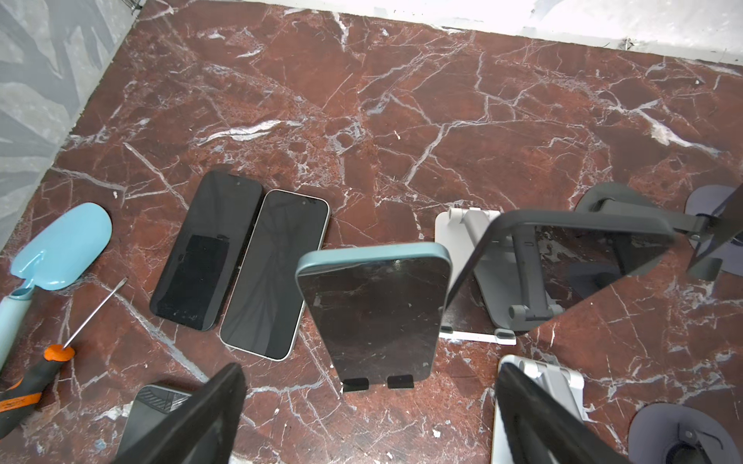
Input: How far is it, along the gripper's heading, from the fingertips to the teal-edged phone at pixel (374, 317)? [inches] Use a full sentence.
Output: The approach depth from the fingertips to the teal-edged phone at pixel (374, 317) is about 1.6 in.
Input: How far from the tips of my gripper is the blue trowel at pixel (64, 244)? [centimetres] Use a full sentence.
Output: The distance separating the blue trowel at pixel (64, 244) from the fingertips is 36.0 cm.
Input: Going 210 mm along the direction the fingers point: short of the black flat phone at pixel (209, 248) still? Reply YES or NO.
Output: NO
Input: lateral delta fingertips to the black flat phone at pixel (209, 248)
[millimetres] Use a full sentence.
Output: I need to move sideways to line up with the black flat phone at pixel (209, 248), and the move is 160 mm to the left.
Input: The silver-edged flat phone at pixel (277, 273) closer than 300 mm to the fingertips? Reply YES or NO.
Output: YES
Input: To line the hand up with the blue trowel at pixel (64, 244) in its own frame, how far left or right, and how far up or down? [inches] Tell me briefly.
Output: Shift 12.4 in to the left and 1.8 in down.
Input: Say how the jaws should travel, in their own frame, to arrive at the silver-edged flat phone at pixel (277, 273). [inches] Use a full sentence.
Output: The gripper should go 3.5 in to the left, 2.3 in down and 5.7 in forward.
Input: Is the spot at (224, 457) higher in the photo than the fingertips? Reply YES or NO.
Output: NO.
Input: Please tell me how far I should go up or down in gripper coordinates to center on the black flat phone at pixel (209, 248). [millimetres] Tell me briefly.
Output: Move the gripper 45 mm down.
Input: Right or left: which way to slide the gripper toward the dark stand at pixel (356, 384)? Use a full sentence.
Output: The lateral correction needed for the dark stand at pixel (356, 384) is to the left.
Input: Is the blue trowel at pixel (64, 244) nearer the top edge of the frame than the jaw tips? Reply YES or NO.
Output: YES.
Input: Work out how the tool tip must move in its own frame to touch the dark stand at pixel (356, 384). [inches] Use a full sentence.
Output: Move 0.4 in to the left, 4.2 in down and 2.8 in forward.
